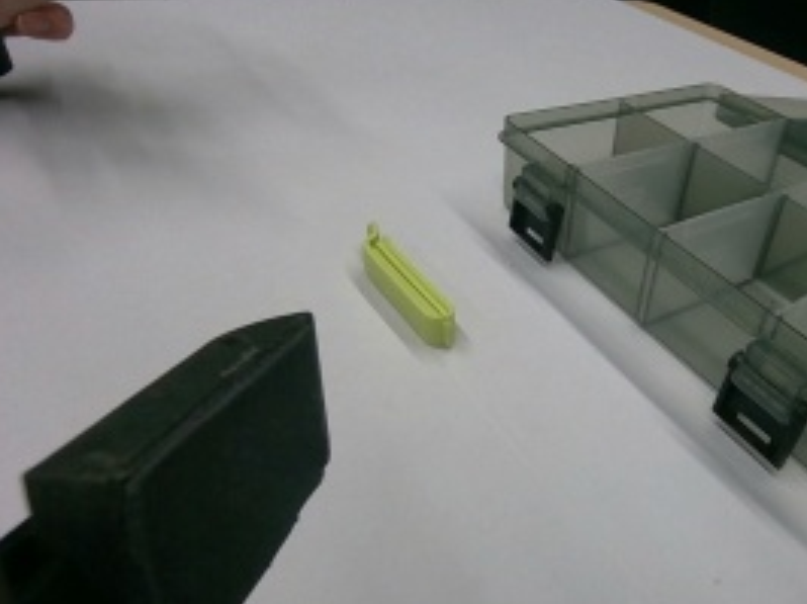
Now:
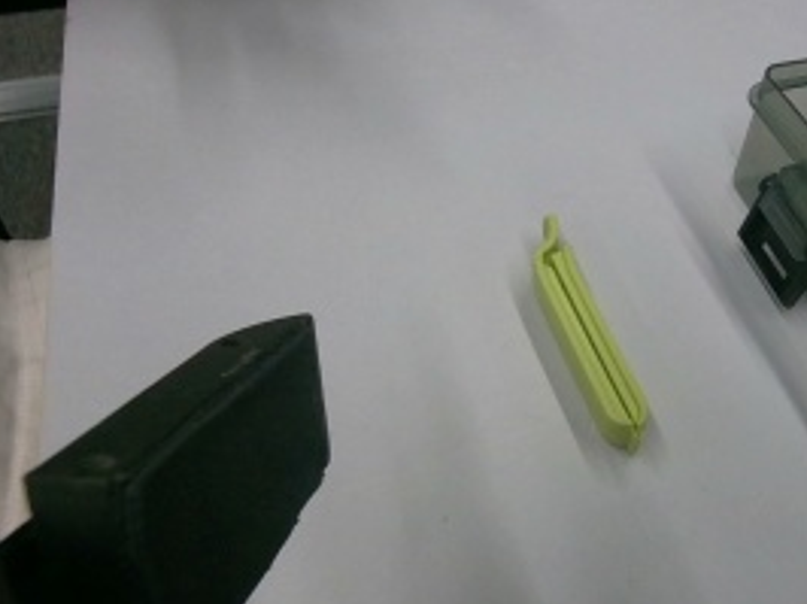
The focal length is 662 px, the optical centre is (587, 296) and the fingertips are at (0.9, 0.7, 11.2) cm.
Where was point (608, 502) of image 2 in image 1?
[435, 376]
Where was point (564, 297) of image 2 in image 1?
[387, 262]
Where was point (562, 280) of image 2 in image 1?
[385, 254]
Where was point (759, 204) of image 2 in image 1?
[516, 197]
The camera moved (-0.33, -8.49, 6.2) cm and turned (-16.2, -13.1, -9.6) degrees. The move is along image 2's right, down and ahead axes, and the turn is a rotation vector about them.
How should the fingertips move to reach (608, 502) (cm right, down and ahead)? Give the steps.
Match in image 1: (435, 376)
Lens distortion: small
Corrected for the turn = (435, 376) rotated by (16.2, 13.1, 9.6) degrees = (593, 174)
Parallax in y = 174 - 502 = -328 px
Pixels from centre = 174 - 296 = -122 px
Depth = (focal length * move down - pixels from centre * move ahead) / parallax = (662 * (-8.49) - (-122) * 6.2) / (-328) = (-5620.38 - (-756.4)) / (-328) = -4863.98 / (-328) = 14.8 cm
Right of the camera = (x - centre x) * depth / focal length = (608 - 587) * 14.8 / 662 = 0.5 cm
Down from the camera = (y - centre y) * depth / focal length = (502 - 296) * 14.8 / 662 = 4.6 cm
From the fingertips = (right, down, depth) - fingertips = (0.5, 4.6, 14.8) - (0.9, 0.7, 11.2) = (-0.4, 3.9, 3.6) cm
Between the fingers? no
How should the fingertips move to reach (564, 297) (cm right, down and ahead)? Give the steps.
Match in image 1: (387, 262)
Lens distortion: small
Corrected for the turn = (387, 262) rotated by (16.2, 13.1, 9.6) degrees = (562, 50)
Parallax in y = 50 - 297 = -247 px
Pixels from centre = 50 - 296 = -246 px
Depth = (focal length * move down - pixels from centre * move ahead) / parallax = (662 * (-8.49) - (-246) * 6.2) / (-247) = (-5620.38 - (-1525.2)) / (-247) = -4095.18 / (-247) = 16.6 cm
Right of the camera = (x - centre x) * depth / focal length = (564 - 587) * 16.6 / 662 = -0.6 cm
Down from the camera = (y - centre y) * depth / focal length = (297 - 296) * 16.6 / 662 = 0.0 cm
From the fingertips = (right, down, depth) - fingertips = (-0.6, 0.0, 16.6) - (0.9, 0.7, 11.2) = (-1.5, -0.7, 5.4) cm
Between the fingers? no
